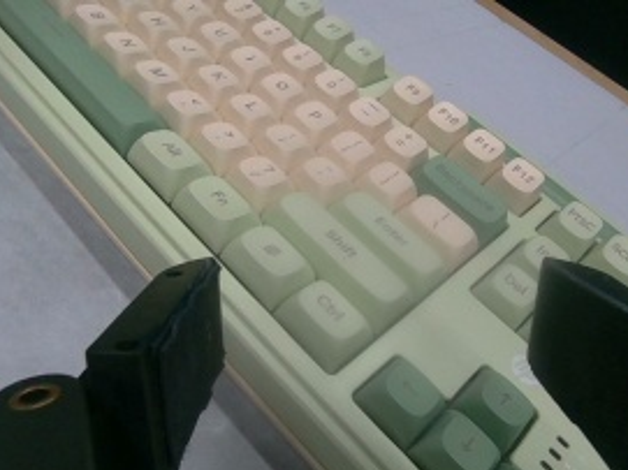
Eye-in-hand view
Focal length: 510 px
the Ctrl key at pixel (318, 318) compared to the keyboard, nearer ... the Ctrl key
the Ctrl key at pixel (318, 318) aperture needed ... 0.8 inches
